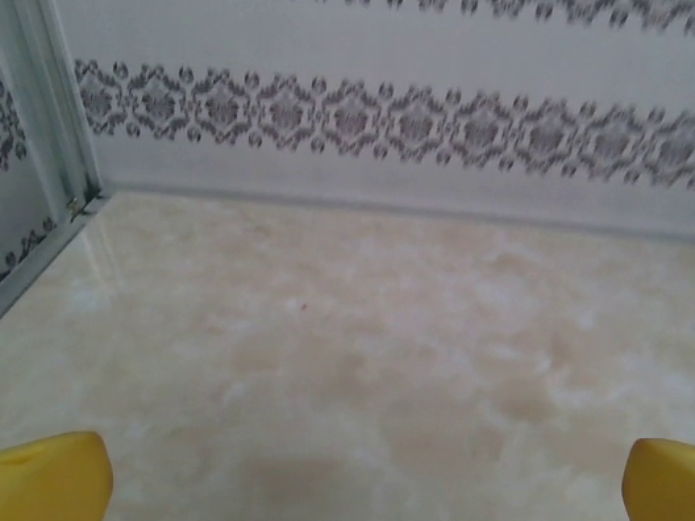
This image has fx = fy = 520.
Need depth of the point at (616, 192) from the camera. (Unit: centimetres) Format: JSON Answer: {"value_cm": 49}
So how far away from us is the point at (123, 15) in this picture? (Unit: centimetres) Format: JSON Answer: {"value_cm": 45}
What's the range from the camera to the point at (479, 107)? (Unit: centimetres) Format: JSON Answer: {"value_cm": 46}
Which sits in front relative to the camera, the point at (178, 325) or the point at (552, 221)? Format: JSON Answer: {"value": "point at (178, 325)"}
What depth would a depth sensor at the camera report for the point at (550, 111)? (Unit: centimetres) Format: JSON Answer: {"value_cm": 46}
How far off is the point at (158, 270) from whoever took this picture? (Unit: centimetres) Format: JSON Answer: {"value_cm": 41}
